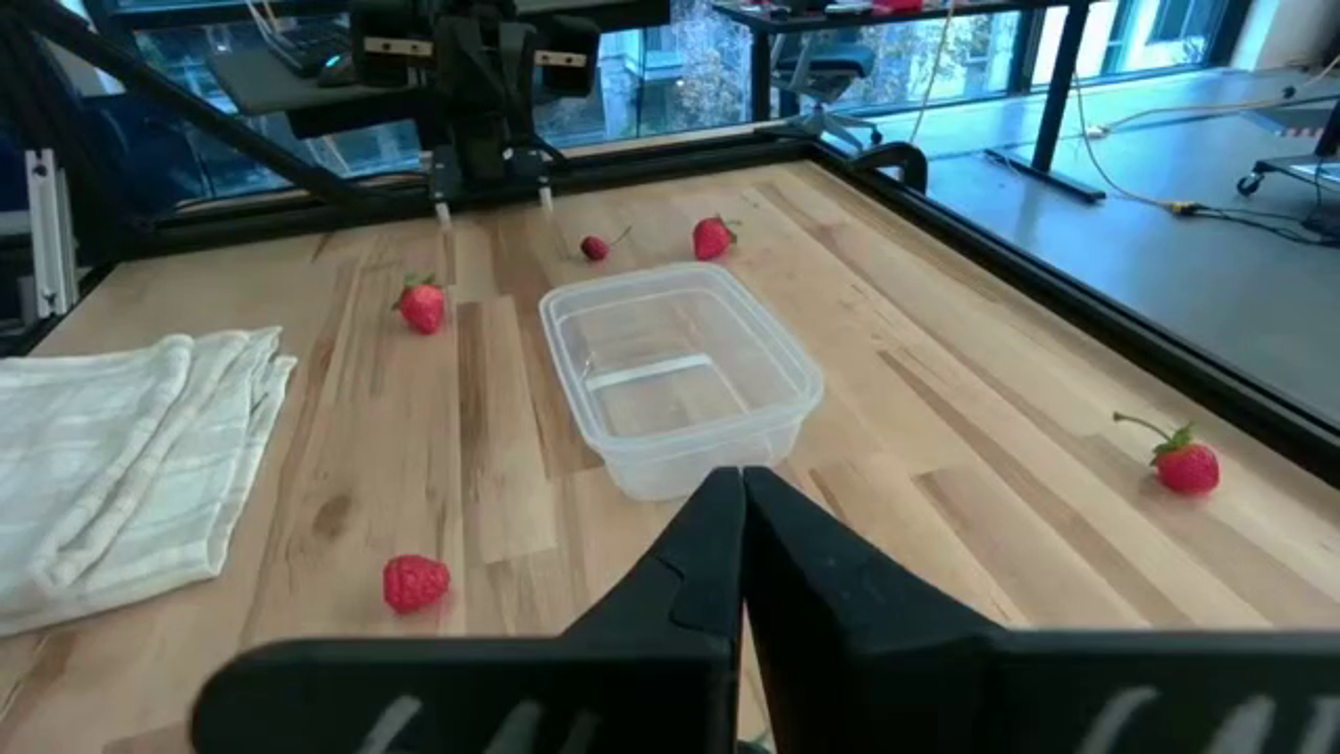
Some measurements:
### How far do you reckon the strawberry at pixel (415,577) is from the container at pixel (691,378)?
Roughly 20.8 cm.

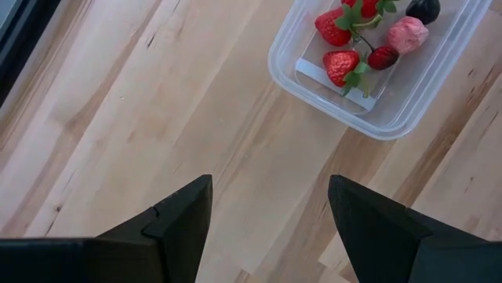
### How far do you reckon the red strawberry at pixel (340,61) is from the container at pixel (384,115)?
Roughly 6.8 cm.

